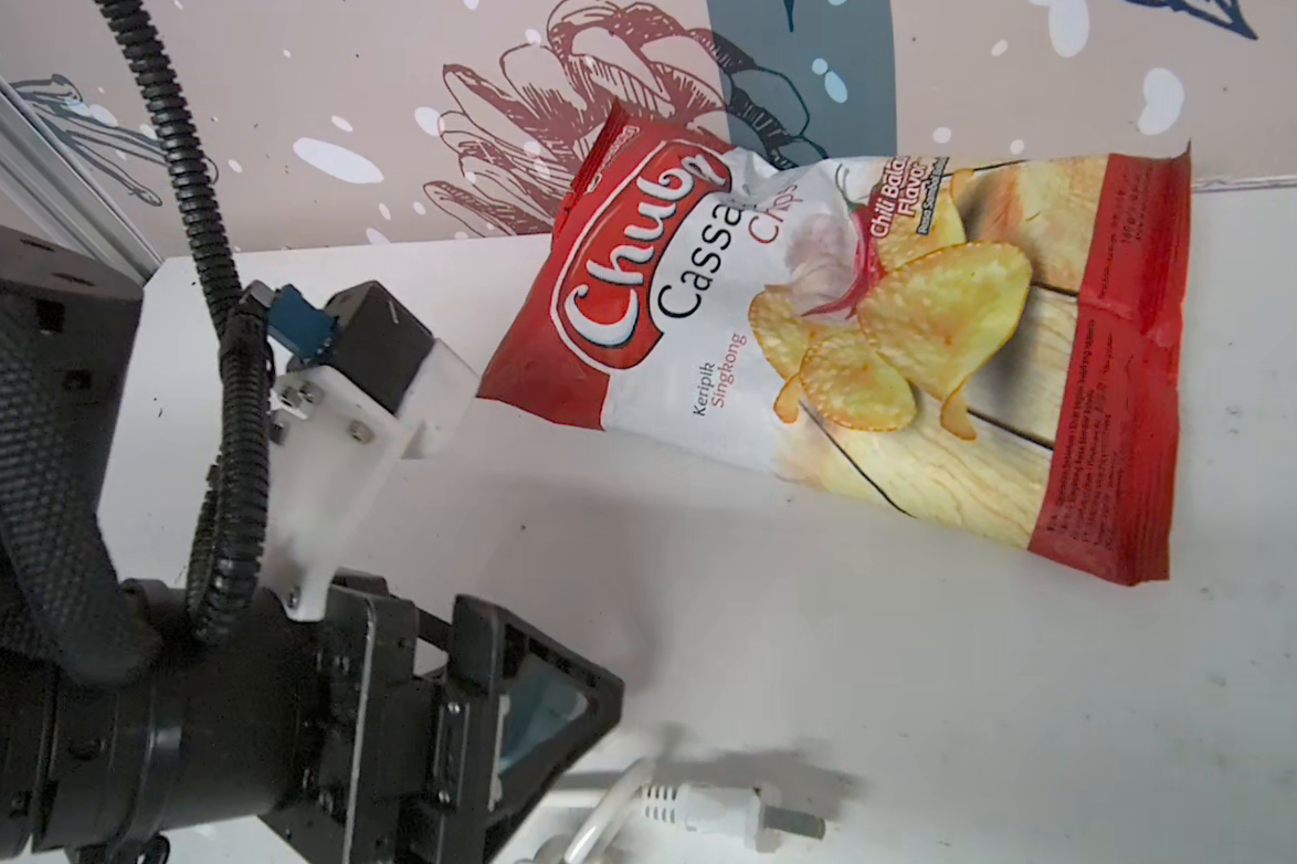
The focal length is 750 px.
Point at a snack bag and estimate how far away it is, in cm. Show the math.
Position in the image: (896, 329)
Edge pixels: (517, 317), (1177, 372)
Apparent size = sqrt((1177 - 517)**2 + (372 - 317)**2) = 662 px
Actual size ~ 26.6 cm
Distance = focal length * actual size / apparent size = 750 * 26.6 / 662 = 30.1 cm
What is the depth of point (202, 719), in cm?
17.3
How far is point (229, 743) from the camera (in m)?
0.177
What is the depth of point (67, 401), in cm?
13.2
